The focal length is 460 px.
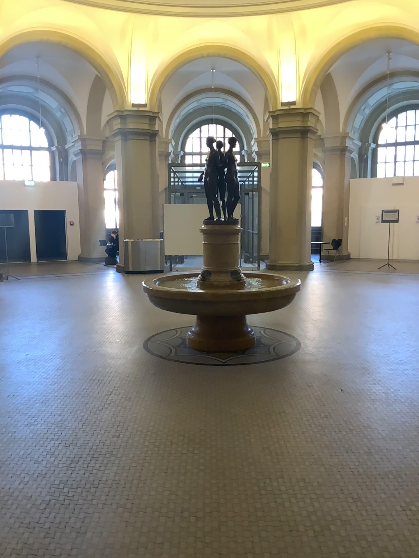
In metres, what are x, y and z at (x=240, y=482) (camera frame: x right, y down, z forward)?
(0.19, 1.23, 2.73)

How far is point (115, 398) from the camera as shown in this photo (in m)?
3.99

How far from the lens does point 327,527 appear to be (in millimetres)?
2330

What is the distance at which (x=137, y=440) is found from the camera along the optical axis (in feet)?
10.6

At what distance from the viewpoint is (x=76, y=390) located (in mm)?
4195

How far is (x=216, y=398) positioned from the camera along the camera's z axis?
157 inches

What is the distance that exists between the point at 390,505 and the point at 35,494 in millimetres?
1967

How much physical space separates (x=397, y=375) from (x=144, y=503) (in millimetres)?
2931

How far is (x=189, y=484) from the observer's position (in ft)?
8.89

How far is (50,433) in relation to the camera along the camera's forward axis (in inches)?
132

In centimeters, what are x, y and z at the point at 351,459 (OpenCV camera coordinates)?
(92, 120, 297)

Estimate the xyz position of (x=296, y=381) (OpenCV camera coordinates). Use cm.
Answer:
(84, 103, 439)

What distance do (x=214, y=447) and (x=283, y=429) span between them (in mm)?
578

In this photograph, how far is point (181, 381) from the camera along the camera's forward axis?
4422 mm

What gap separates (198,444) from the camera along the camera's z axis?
3180 mm
